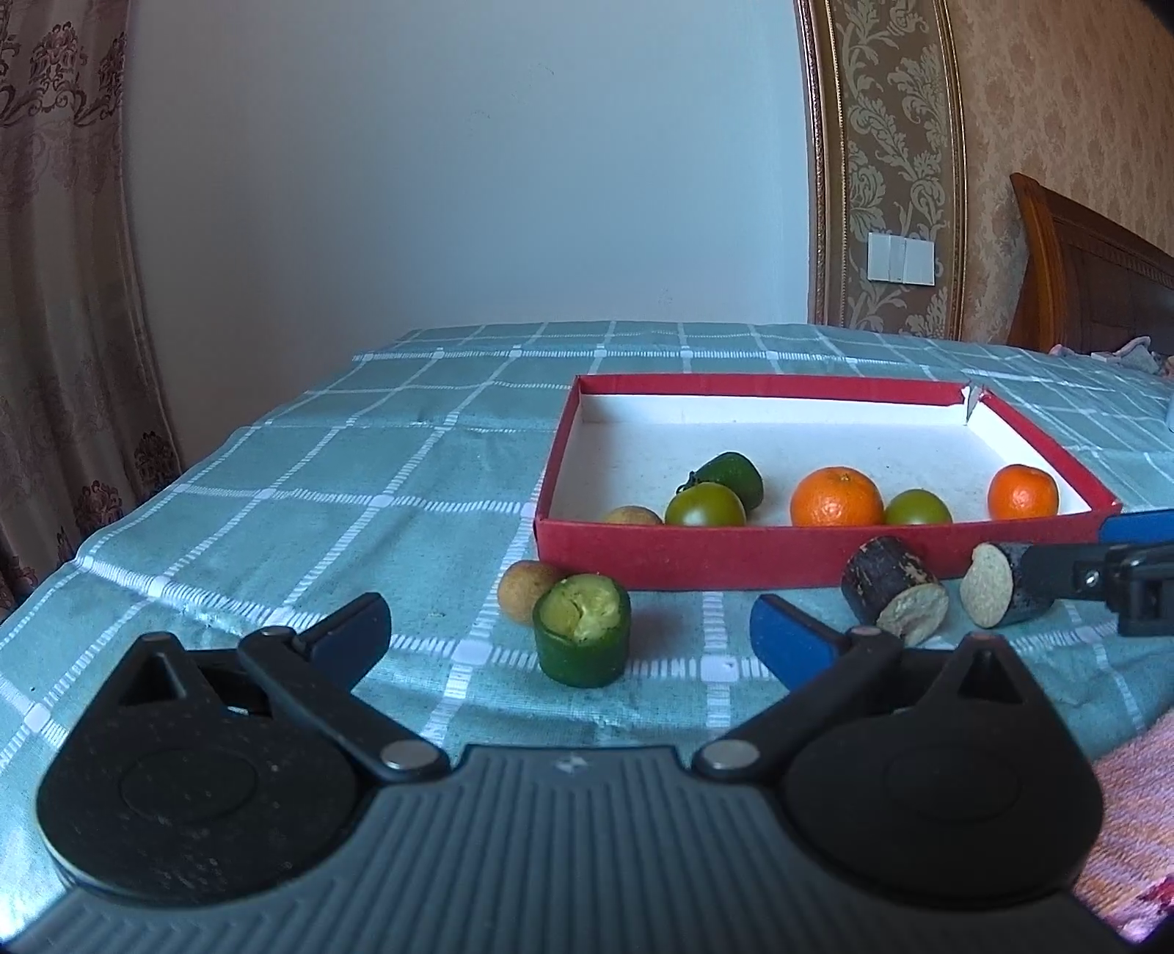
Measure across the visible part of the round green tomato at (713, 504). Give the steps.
True size ≈ 3.2 cm
Opposite edges: (669, 504), (742, 504)
Apparent size = 742 − 669 = 73 px
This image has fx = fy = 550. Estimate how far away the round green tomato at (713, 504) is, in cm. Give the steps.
Depth = focal length × true size ÷ apparent size = 550 × 3.2 ÷ 73 = 24.1 cm
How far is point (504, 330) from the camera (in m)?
0.717
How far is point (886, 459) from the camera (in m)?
0.313
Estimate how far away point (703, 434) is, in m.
0.355
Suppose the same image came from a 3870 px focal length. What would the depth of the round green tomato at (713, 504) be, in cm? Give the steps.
Depth = focal length × true size ÷ apparent size = 3870 × 3.2 ÷ 73 = 169.6 cm
